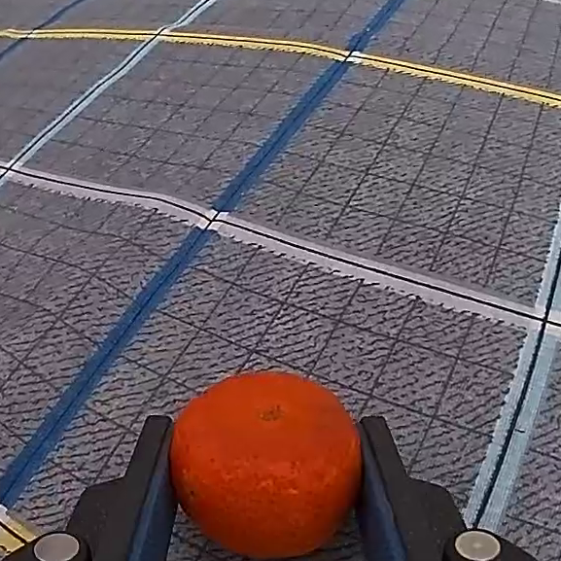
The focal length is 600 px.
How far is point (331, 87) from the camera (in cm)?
23.0
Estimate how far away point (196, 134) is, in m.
0.222
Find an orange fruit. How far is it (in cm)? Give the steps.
Location: (264, 451)
Edges: (170, 465), (361, 465)
Size in the image = 361 − 170 = 191 px
Actual size ≈ 3.4 cm
Distance from the camera = focal length × actual size / size in the image = 600 × 3.4 / 191 = 10.7 cm
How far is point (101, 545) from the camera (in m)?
0.076
